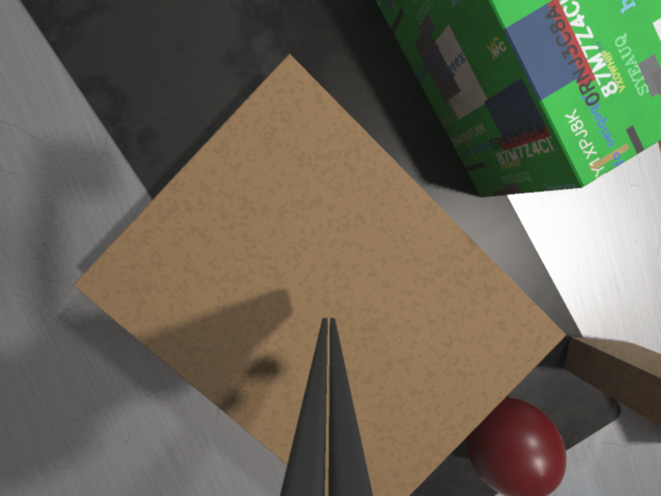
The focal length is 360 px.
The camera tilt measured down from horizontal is 83 degrees.
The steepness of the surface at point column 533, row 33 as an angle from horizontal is 0 degrees.
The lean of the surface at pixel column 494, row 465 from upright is 40 degrees.
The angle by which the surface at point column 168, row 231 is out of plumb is 90 degrees.
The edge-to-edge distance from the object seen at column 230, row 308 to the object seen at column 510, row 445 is 0.01 meters.
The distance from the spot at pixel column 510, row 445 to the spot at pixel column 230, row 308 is 0.19 meters.
